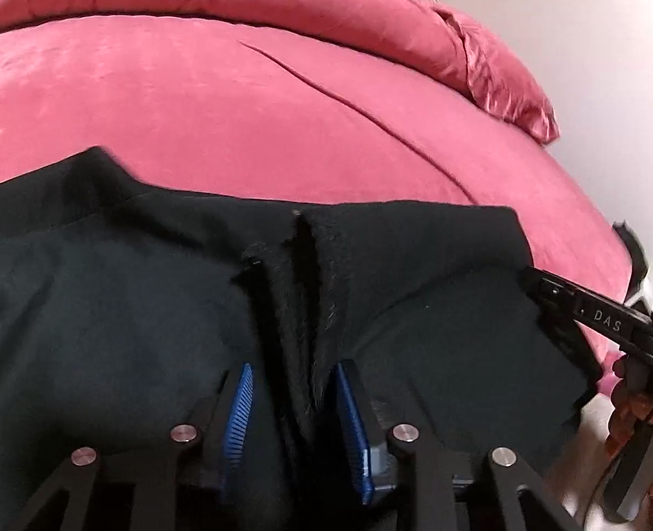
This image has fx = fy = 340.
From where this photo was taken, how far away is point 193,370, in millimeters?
125 millimeters
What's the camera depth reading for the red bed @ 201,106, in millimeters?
279 millimeters
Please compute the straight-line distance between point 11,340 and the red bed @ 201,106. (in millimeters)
264 millimeters
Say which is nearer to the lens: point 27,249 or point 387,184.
point 27,249
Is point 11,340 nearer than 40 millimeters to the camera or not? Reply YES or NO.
NO
